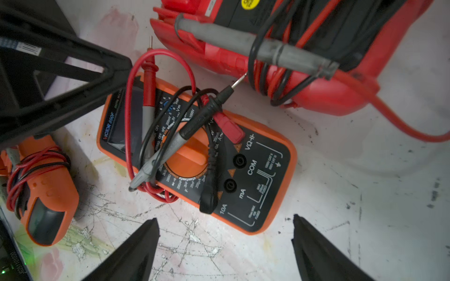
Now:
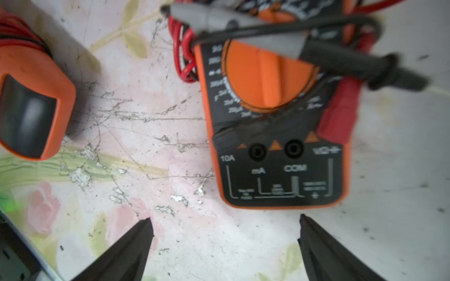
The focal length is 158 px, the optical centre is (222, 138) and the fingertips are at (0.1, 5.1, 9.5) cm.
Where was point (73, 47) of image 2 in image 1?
[83, 159]
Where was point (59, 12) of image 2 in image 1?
[78, 135]
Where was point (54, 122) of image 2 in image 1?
[62, 224]
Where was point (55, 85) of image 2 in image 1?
[65, 201]
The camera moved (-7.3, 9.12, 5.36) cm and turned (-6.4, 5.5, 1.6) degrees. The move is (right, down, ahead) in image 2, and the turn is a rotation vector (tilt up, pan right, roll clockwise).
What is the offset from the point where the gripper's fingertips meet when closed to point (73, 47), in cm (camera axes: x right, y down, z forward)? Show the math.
In image 1: (83, 159)
Lens distortion: small, but non-square pixels can throw off triangulation
Estimated depth ≈ 15.2 cm
Right of the camera ≈ -14.4 cm
Down from the camera ≈ -8.2 cm
Offset = (right, down, depth) - fingertips = (-14.4, -8.2, 15.2) - (0.1, 5.1, 9.5) = (-14.5, -13.3, 5.7) cm
Between the fingers? no
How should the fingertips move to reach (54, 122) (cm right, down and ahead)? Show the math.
In image 1: (62, 224)
Lens distortion: small, but non-square pixels can throw off triangulation
Estimated depth ≈ 12.5 cm
Right of the camera = (x - centre x) * depth / focal length = (54 - 222) * 12.5 / 158 = -13.3 cm
Down from the camera = (y - centre y) * depth / focal length = (122 - 138) * 12.5 / 158 = -1.3 cm
Offset = (right, down, depth) - fingertips = (-13.3, -1.3, 12.5) - (0.1, 5.1, 9.5) = (-13.4, -6.4, 3.0) cm
Between the fingers? no
